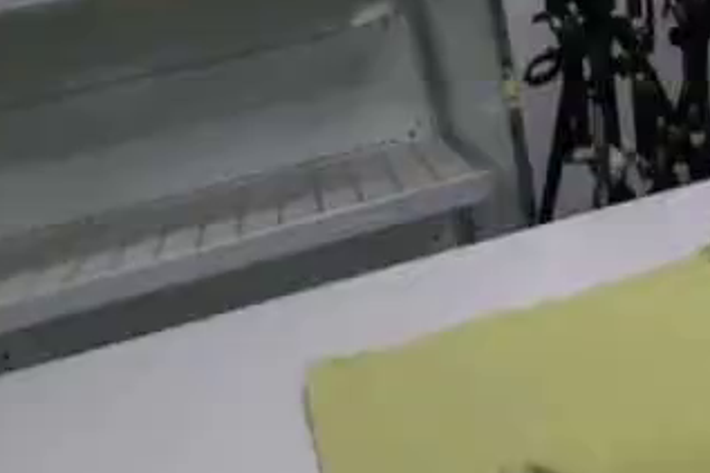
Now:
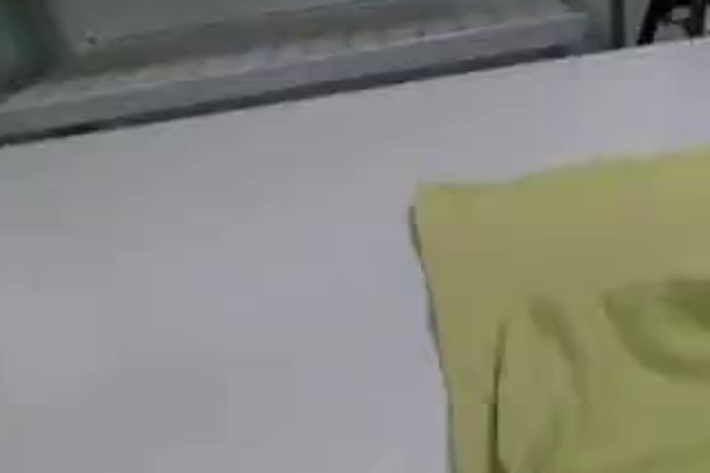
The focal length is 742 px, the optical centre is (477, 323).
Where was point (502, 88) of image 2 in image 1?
[412, 289]
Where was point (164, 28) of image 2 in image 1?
[40, 226]
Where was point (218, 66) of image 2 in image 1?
[96, 267]
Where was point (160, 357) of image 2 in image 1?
out of view
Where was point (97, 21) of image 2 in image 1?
out of view
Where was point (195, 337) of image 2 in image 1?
out of view
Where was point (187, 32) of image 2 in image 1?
[65, 229]
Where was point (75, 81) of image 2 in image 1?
out of view
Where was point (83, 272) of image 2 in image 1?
out of view
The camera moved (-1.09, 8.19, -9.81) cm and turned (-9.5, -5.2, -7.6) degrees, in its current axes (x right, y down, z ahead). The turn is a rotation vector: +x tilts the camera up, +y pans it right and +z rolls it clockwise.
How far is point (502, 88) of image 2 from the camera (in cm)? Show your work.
Match in image 1: (412, 289)
Lens distortion: small
Corrected for the turn = (412, 289) rotated by (9.5, 5.2, 7.6) degrees = (492, 160)
Disparity in y = 160 − 88 = 72 px
Pixels from centre = 160 − 323 = -163 px
Depth = (focal length × move down − pixels from centre × move ahead) ÷ disparity = (742 × 8.19 − (-163) × (-9.81)) ÷ 72 = (6076.98 − 1599.03) ÷ 72 = 4477.95 ÷ 72 = 62.2 cm
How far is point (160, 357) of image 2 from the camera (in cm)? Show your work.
Match in image 1: out of view, so can't triangulate
Estimated depth ≈ 33.5 cm
